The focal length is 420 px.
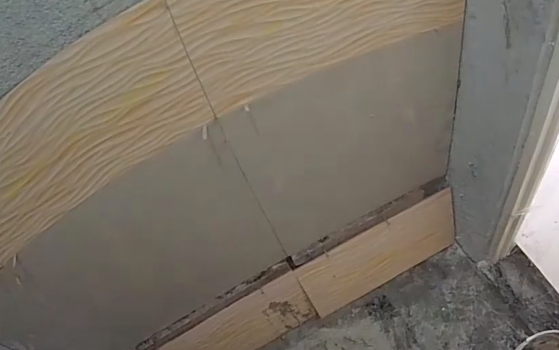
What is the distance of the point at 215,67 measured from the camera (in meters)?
0.769

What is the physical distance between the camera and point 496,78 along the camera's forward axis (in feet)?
2.895

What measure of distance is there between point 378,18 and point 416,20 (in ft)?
0.350

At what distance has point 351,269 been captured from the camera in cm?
137.7

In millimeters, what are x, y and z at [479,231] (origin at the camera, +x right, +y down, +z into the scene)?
(697, 188, 1320)

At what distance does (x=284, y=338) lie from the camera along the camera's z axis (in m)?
1.490

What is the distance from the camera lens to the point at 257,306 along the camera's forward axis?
1.372 metres

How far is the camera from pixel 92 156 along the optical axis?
0.780 m

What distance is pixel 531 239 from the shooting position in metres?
1.343

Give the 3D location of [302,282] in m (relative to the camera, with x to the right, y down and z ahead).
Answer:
(0.072, 0.358, 1.367)

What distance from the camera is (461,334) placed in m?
1.315

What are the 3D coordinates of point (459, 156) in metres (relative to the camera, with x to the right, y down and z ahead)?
(0.561, -0.070, 1.223)

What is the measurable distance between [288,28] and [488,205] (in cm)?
86.5

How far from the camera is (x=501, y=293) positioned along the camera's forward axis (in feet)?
4.387
